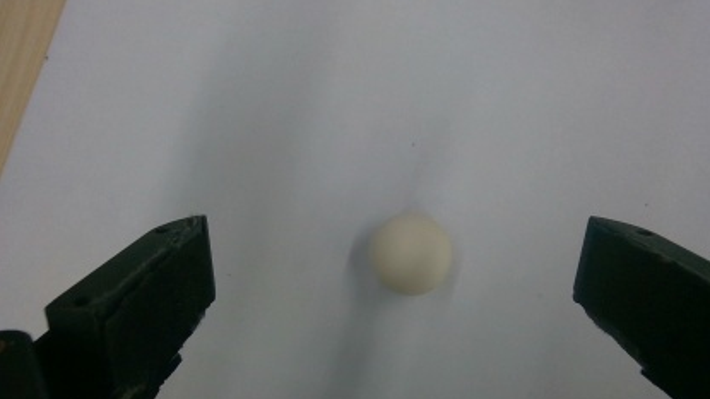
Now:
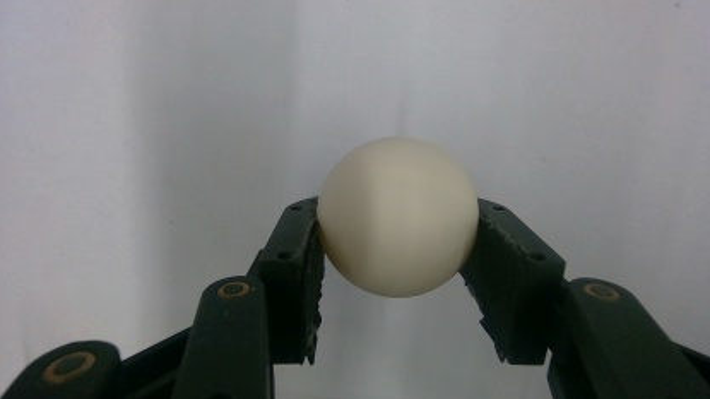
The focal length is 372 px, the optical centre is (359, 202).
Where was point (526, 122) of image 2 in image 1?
[530, 262]
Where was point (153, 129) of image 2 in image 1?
[243, 200]
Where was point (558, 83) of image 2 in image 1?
[557, 239]
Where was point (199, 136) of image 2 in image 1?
[277, 213]
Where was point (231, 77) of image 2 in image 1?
[315, 178]
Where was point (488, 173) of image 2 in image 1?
[495, 296]
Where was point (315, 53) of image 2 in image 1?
[382, 177]
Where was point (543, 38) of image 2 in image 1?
[549, 205]
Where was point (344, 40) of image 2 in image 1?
[405, 172]
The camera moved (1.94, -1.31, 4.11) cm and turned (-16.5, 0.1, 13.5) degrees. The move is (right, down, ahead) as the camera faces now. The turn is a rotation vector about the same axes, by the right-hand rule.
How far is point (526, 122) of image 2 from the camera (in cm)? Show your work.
Same point in image 1: (530, 262)
Lens distortion: small
Corrected for the turn = (530, 262) rotated by (16.5, -0.1, -13.5) degrees = (528, 113)
Parallax in y = 113 - 122 = -9 px, too small to triangulate
Estimated depth ≈ 14.9 cm
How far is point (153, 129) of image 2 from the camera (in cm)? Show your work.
Same point in image 1: (243, 200)
Lens distortion: small
Corrected for the turn = (243, 200) rotated by (16.5, -0.1, -13.5) degrees = (228, 120)
Parallax in x = 228 - 153 = 75 px
Pixels from centre = 228 - 359 = -131 px
Depth = (focal length * move right - pixels from centre * move ahead) / parallax = (372 * 1.94 - (-131) * 4.11) / 75 = (721.68 - (-538.41)) / 75 = 1260.09 / 75 = 16.8 cm
